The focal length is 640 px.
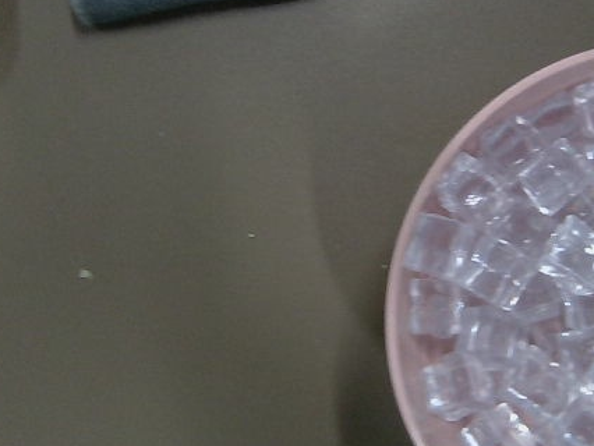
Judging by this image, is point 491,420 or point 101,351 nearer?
point 491,420

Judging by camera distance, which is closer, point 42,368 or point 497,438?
point 497,438

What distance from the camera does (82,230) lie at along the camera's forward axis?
0.332m

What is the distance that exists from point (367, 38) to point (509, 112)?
9.7cm

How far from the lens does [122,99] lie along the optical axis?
32.7 centimetres

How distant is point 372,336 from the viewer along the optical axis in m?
0.330

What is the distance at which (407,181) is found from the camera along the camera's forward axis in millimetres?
324

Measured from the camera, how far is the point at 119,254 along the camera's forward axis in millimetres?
332

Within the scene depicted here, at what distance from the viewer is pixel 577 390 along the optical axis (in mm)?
276

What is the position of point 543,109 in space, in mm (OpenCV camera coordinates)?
(103, -48, 262)

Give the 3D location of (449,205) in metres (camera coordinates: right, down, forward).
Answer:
(0.064, -0.007, 0.268)

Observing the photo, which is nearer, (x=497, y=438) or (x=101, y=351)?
(x=497, y=438)

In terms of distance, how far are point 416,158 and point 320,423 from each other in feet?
0.471

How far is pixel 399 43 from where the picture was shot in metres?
0.320

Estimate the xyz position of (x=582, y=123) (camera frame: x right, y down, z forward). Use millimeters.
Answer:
(116, -40, 254)

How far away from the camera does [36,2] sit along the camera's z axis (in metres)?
0.325

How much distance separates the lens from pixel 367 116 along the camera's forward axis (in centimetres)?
32.3

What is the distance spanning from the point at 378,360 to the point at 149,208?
0.456 feet

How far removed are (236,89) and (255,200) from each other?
5.6 cm

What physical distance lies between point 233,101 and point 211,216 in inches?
2.34

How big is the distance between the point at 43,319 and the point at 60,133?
0.094 m
